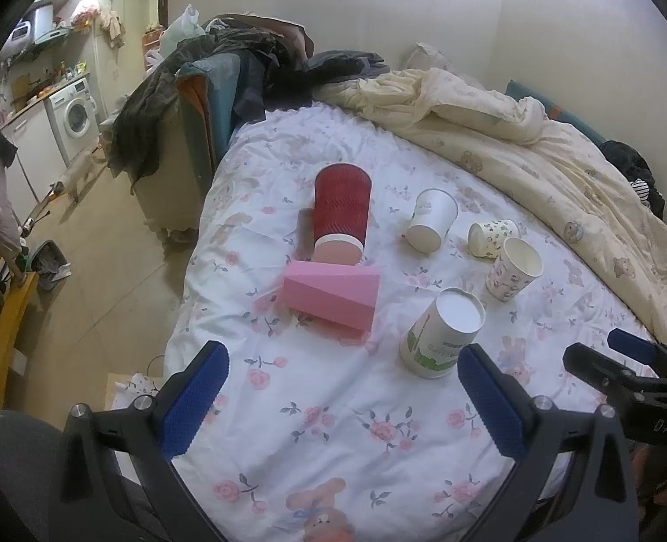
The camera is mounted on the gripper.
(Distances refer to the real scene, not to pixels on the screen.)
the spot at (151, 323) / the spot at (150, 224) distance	39 cm
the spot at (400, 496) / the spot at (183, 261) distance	102 cm
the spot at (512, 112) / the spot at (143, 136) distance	101 cm
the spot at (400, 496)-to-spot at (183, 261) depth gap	77 cm
